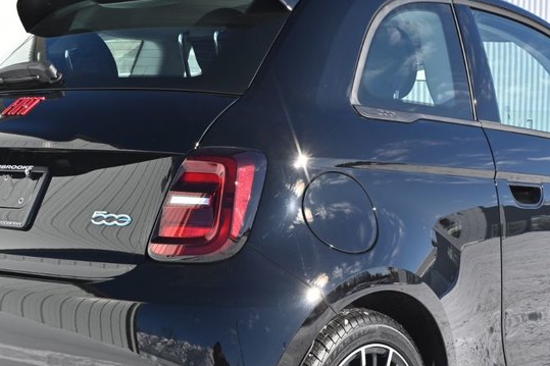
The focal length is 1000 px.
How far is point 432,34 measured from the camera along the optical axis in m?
3.27

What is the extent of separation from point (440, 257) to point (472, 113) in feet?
2.04

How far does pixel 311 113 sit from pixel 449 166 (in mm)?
567

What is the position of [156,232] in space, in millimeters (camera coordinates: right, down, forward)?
(-282, 119, 2377)

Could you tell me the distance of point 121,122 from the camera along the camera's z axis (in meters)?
2.57

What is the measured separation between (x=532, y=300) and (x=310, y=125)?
3.75ft

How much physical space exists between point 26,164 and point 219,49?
1.98 feet

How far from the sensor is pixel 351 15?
2.92 m

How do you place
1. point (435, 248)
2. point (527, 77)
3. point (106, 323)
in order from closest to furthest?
1. point (106, 323)
2. point (435, 248)
3. point (527, 77)

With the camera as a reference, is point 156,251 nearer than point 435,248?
Yes

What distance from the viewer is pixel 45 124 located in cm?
267

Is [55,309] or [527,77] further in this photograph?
[527,77]

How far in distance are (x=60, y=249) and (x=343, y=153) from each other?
77cm

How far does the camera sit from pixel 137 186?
8.01ft

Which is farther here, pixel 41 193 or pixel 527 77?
pixel 527 77

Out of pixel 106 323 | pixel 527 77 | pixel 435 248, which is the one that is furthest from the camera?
pixel 527 77

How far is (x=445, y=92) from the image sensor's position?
127 inches

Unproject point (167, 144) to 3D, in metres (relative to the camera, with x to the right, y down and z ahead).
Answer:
(-0.26, -0.09, 2.47)

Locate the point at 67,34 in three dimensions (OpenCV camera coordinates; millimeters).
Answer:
(-642, -461, 3134)

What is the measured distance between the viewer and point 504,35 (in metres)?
3.68

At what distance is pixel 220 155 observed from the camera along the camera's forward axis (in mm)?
2416

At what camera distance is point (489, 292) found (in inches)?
121

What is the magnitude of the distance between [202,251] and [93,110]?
56 cm
